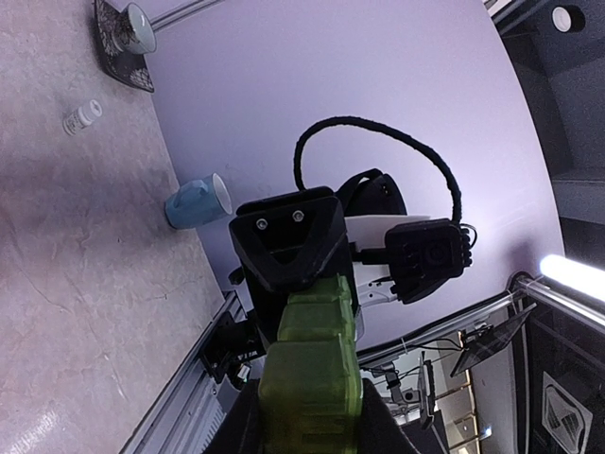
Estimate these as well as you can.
| point [48, 141] observed depth | 306 millimeters |
| point [555, 388] observed depth | 2620 millimeters |
| point [20, 319] observed depth | 205 millimeters |
| point [474, 418] observed depth | 4399 millimeters |
| point [476, 270] observed depth | 796 millimeters |
| point [64, 300] observed depth | 270 millimeters |
